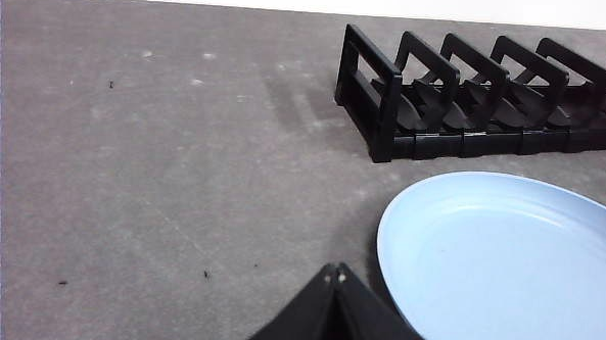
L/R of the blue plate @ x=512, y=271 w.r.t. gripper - Right.
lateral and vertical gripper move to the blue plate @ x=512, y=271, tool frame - 115 mm to the right, 86 mm down.
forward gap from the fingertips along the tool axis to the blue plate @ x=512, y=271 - 148 mm.
